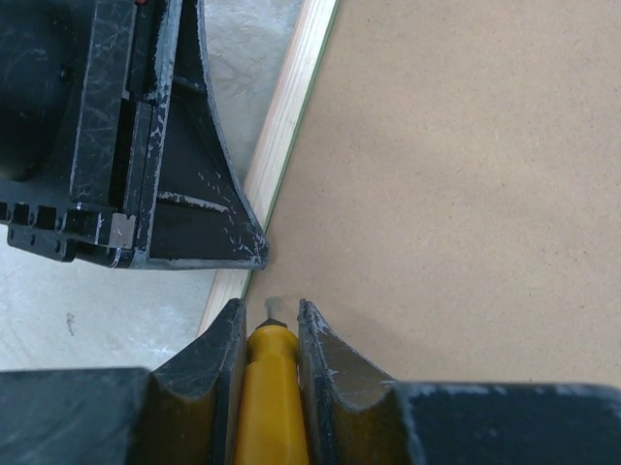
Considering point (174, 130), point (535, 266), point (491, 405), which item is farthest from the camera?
point (535, 266)

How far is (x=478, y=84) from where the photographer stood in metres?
0.21

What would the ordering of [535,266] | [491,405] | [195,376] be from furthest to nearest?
1. [535,266]
2. [195,376]
3. [491,405]

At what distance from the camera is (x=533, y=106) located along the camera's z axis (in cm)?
20.4

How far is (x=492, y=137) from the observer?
0.669 feet

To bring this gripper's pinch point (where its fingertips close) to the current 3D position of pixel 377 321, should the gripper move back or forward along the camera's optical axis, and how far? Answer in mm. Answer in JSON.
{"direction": "forward", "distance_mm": 56}

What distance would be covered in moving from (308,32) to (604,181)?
158mm

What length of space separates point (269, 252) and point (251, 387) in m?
0.11

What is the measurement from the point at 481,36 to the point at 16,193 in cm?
21.0

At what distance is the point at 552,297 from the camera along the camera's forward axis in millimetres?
200

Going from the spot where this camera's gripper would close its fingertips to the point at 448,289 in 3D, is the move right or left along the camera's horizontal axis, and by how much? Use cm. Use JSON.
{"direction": "right", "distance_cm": 7.7}

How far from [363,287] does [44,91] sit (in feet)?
0.49

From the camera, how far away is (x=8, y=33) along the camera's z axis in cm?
9.6

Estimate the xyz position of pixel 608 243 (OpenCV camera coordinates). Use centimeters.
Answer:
(13.6, 0.5, 20.1)

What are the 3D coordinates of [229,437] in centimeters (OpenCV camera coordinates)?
(-1.4, 3.6, 7.2)

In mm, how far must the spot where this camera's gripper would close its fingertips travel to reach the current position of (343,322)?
65

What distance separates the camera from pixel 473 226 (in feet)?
0.66

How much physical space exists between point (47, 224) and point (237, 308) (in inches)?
2.41

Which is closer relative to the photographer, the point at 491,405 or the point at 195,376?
the point at 491,405

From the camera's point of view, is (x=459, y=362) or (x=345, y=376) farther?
(x=459, y=362)

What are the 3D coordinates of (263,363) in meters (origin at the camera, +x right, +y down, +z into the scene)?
(-0.013, 0.035, 0.112)

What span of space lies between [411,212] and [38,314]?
0.20m

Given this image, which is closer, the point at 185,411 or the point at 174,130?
the point at 185,411

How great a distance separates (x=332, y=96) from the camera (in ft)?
0.69

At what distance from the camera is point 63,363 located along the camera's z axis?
0.702 ft

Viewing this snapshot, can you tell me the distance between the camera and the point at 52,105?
0.11 m

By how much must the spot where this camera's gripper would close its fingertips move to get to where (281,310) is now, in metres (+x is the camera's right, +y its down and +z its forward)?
(-0.002, 0.010, 0.058)
